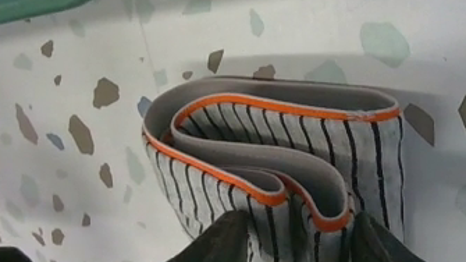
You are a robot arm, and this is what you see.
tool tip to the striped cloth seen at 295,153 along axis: 1.3 cm
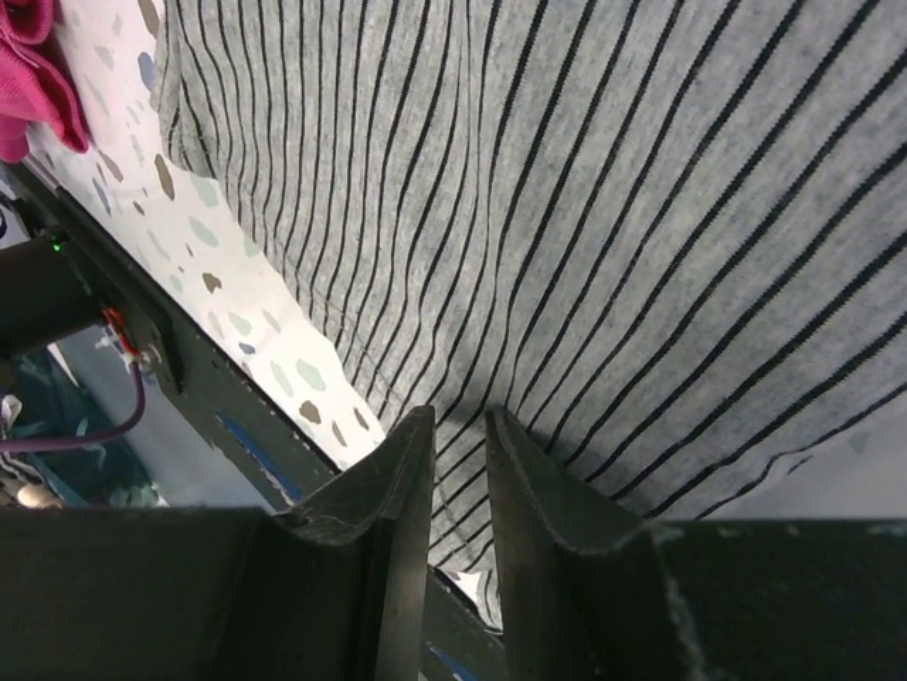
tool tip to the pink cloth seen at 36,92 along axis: 15.5 cm
